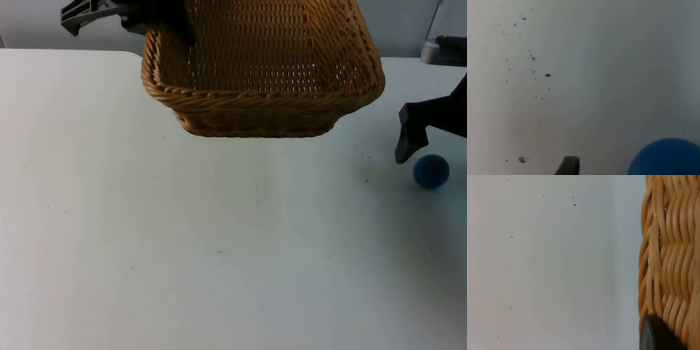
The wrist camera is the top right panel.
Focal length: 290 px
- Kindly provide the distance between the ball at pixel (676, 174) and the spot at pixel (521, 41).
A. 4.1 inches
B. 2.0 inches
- A
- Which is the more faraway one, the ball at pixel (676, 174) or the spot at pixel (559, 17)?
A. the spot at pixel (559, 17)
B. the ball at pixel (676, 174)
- A
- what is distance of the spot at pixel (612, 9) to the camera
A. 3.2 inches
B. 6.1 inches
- B
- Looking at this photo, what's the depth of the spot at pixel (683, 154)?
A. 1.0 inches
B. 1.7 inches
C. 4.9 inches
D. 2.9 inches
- C
